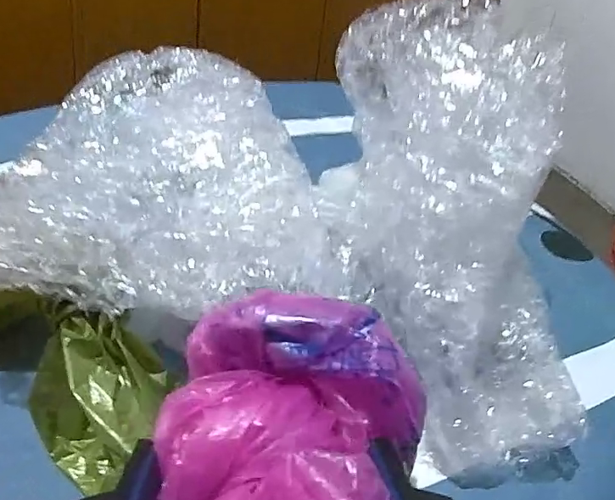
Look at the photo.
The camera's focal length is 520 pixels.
Q: At which pixel can you see the olive-green bag, and how far away, in cm? Answer null if you can't see it.
A: x=91, y=399, 13.8 centimetres
Q: Which is the closer of the two, the spot at pixel x=270, y=2 or the spot at pixel x=411, y=184?
A: spot at pixel x=411, y=184
Q: the spot at pixel x=332, y=426 or the spot at pixel x=37, y=328 nearer to camera
A: spot at pixel x=332, y=426
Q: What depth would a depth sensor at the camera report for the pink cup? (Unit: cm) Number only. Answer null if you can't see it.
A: null
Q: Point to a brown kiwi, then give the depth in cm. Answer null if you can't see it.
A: null
